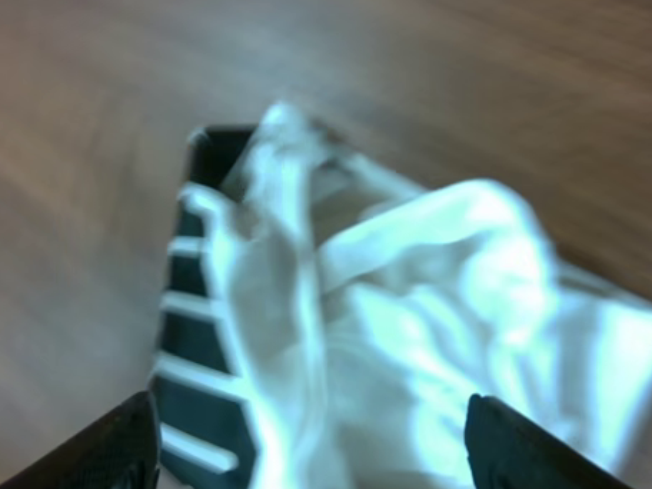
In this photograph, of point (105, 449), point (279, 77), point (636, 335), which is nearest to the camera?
point (105, 449)

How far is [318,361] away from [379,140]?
0.117 meters

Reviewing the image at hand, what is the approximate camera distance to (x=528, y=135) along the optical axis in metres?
0.215

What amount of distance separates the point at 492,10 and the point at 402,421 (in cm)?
19.6

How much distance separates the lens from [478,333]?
0.646 ft

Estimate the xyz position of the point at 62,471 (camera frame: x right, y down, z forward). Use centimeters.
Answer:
(-3.5, 3.0, 6.1)

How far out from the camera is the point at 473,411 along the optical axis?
0.304 feet

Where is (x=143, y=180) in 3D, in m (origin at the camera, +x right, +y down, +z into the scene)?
(-0.120, -0.042, 0.306)

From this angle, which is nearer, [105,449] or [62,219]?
[105,449]

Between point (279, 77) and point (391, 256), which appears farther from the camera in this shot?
point (279, 77)

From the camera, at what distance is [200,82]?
28.7 cm

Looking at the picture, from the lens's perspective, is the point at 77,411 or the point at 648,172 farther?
the point at 77,411

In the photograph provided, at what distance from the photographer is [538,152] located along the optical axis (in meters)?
0.213

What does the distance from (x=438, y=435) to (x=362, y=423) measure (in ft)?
0.109

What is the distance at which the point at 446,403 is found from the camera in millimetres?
199

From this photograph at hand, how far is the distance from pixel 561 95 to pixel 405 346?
13.3cm

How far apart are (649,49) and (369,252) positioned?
0.482ft

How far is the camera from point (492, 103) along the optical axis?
22.1cm

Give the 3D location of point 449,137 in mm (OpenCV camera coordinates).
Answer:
(61, -52, 229)

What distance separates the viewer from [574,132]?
207 mm

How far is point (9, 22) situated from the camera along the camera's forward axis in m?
0.359

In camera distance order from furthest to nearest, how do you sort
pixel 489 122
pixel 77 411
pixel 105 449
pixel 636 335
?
pixel 77 411 → pixel 489 122 → pixel 636 335 → pixel 105 449

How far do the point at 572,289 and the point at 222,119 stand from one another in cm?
21.1
